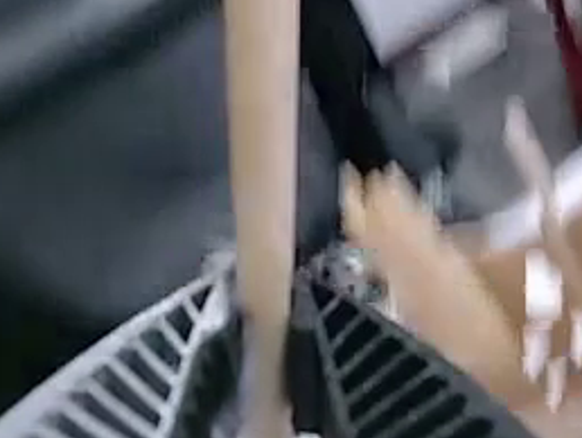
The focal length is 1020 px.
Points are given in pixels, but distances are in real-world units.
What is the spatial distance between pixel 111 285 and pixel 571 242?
50.3 centimetres

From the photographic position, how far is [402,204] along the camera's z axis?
289 millimetres

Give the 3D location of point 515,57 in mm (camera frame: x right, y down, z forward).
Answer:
(461, -330, 2062)

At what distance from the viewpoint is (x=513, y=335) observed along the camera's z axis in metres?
0.294

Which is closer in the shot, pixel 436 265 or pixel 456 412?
pixel 456 412

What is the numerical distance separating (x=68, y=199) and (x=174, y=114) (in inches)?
3.65

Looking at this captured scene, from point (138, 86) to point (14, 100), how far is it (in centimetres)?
9.8

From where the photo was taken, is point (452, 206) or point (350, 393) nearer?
point (350, 393)

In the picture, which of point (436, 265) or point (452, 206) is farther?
point (452, 206)

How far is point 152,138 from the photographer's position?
0.692m

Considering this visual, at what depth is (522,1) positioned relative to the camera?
7.291ft

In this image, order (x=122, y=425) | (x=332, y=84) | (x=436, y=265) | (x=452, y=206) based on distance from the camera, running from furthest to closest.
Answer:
1. (x=452, y=206)
2. (x=332, y=84)
3. (x=436, y=265)
4. (x=122, y=425)

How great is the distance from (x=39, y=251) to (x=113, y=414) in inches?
24.77

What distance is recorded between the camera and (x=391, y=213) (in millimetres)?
287

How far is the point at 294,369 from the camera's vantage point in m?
0.125

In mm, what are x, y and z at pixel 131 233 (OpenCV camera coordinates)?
(-113, 10, 732)

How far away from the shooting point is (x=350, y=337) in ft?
0.395

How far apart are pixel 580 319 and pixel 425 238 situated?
50 millimetres

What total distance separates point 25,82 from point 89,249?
0.568ft

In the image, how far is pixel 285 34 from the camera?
0.112 m

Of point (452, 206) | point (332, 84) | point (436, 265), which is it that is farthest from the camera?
point (452, 206)

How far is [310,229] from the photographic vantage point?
799mm

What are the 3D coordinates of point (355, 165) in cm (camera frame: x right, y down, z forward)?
(4.9, -4.0, 77.2)
